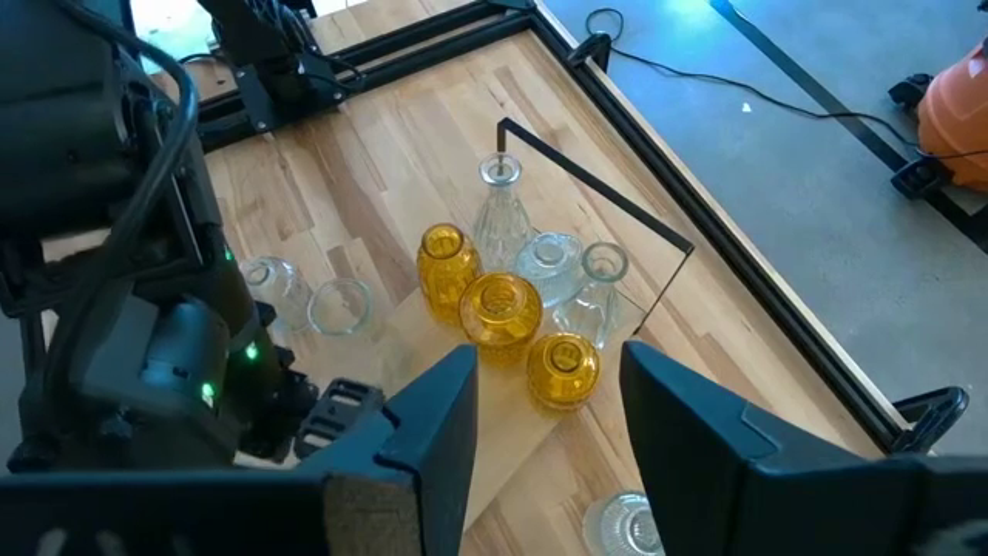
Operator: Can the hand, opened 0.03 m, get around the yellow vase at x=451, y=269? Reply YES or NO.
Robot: NO
